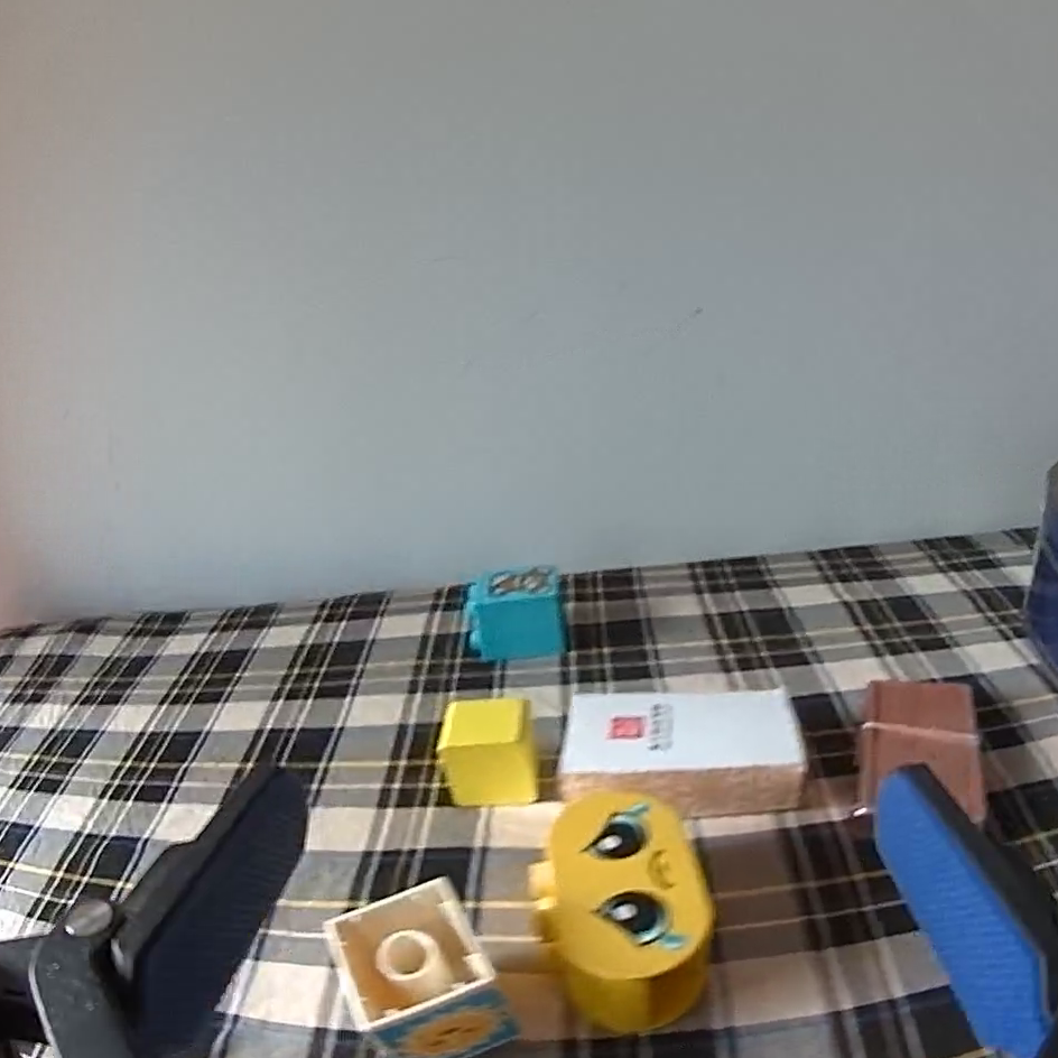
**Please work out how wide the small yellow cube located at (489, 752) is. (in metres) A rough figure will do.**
0.03

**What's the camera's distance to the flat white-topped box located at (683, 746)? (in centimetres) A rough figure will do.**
21

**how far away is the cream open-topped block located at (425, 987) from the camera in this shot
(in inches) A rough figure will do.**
5

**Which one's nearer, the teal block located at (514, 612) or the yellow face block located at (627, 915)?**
yellow face block

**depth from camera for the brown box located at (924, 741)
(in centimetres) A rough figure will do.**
21

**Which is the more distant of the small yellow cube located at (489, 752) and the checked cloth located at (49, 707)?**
checked cloth

